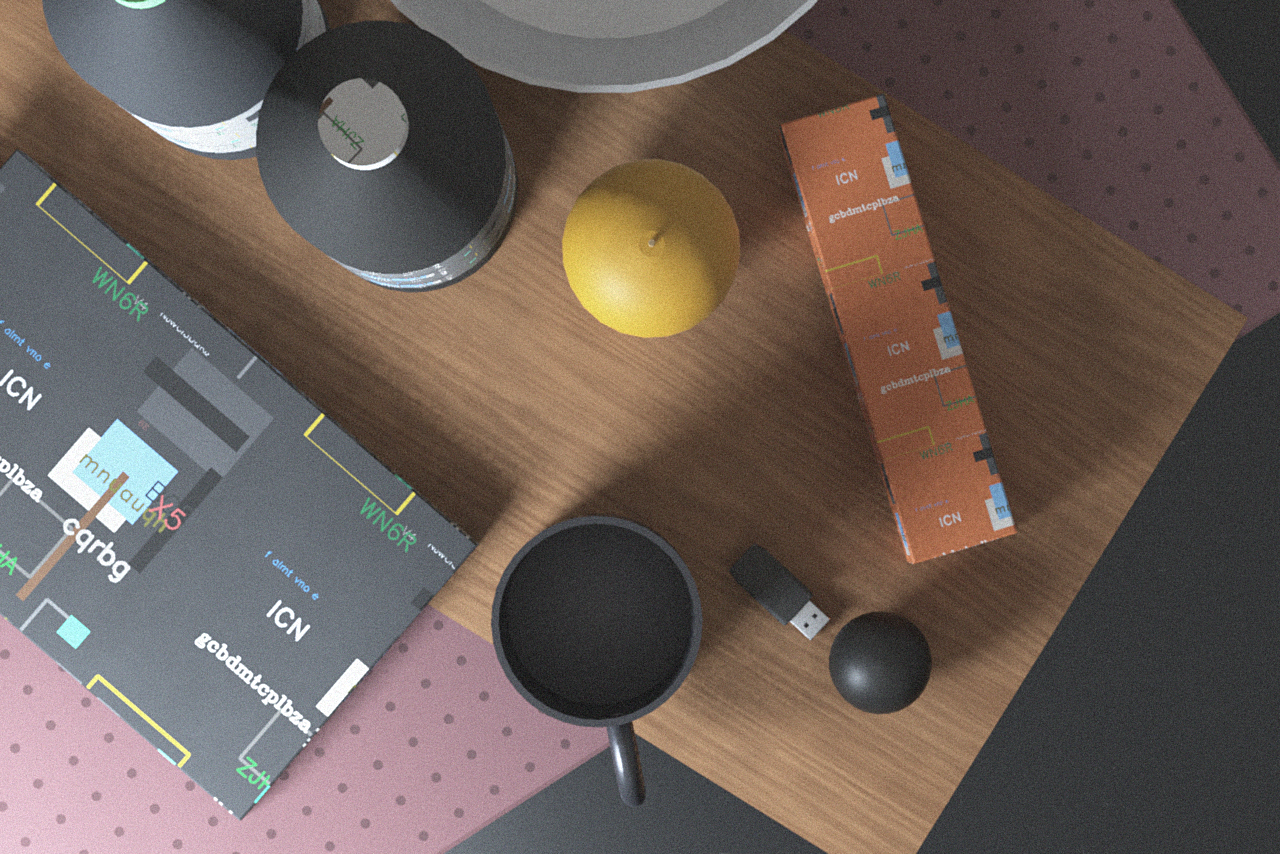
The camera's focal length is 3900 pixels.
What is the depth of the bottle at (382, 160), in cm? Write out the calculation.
True span ≈ 8.6 cm
Edges: (273, 204), (496, 115)
Span in pixels = sqrt((496 - 273)^2 + (204 - 115)^2) = 240 px
Depth = focal length * true span / span in pixels = 3900 * 8.6 / 240 = 139.8 cm
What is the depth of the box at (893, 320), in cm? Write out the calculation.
True span ≈ 18.8 cm
Edges: (830, 110), (962, 548)
Span in pixels = sqrt((962 - 830)^2 + (548 - 110)^2) = 457 px
Depth = focal length * true span / span in pixels = 3900 * 18.8 / 457 = 160.4 cm
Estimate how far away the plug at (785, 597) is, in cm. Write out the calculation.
True span ≈ 4.5 cm
Edges: (741, 556), (820, 629)
Span in pixels = sqrt((820 - 741)^2 + (629 - 556)^2) = 108 px
Depth = focal length * true span / span in pixels = 3900 * 4.5 / 108 = 162.5 cm
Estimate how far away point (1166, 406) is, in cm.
164.1
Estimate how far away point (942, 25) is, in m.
1.643
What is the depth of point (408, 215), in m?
1.384
